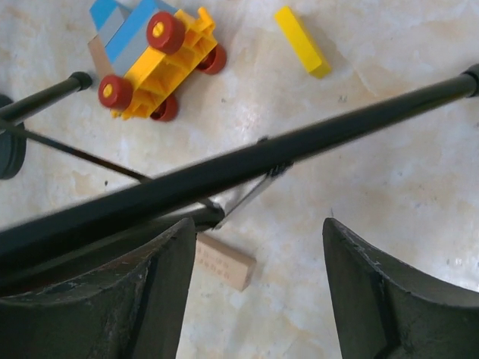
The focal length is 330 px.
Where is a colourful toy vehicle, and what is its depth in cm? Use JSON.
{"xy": [161, 45], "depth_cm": 22.3}
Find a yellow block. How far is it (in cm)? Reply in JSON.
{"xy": [306, 48], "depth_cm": 21.9}
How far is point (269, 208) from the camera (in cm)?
26.9
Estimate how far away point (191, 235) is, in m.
0.14
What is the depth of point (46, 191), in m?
0.39
